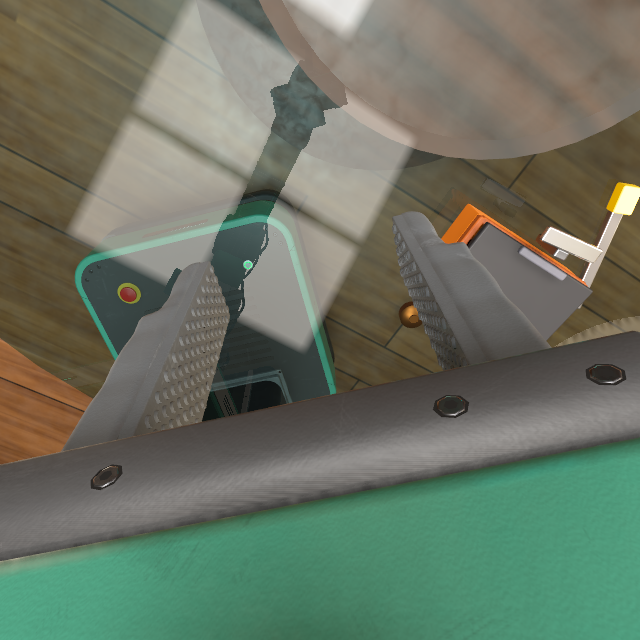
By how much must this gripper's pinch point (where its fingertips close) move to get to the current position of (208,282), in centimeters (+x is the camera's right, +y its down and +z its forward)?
(-3.4, 0.6, -1.1)

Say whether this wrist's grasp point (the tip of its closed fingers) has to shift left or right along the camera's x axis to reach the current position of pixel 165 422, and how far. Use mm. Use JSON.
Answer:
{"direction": "left", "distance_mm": 31}

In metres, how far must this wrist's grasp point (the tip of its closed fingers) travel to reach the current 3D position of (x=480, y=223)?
0.28

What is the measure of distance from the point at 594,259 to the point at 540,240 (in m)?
0.04

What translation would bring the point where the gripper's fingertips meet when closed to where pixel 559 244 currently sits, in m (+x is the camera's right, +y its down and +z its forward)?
(0.191, -0.040, 0.205)

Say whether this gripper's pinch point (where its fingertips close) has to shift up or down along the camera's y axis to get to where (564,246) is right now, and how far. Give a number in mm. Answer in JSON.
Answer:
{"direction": "up", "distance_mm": 38}

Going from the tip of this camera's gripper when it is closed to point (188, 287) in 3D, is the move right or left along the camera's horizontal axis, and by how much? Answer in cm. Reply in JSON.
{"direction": "left", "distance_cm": 3.8}

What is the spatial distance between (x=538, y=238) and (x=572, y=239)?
41mm

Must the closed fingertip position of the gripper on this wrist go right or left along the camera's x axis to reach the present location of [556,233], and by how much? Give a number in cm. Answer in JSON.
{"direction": "right", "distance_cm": 18.7}

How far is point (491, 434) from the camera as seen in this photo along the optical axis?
6.2 centimetres

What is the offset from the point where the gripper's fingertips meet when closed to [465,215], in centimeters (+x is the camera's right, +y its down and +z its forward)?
(13.3, -7.3, 25.7)

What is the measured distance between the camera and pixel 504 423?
0.06 metres

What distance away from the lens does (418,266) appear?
5.34 inches

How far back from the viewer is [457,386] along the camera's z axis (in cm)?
7.2

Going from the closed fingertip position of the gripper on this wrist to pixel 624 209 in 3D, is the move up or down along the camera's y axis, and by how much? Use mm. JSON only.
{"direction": "up", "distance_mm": 80}

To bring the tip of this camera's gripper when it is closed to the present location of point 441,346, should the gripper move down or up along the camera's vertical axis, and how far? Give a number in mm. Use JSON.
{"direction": "down", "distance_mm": 26}

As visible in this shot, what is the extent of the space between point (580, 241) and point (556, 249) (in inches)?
0.70

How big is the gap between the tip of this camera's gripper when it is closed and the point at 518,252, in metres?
0.28

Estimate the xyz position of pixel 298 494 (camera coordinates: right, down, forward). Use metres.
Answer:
(-0.003, 0.021, 0.061)

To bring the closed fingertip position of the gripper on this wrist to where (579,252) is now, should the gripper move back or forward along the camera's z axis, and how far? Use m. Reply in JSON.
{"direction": "forward", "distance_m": 0.209}
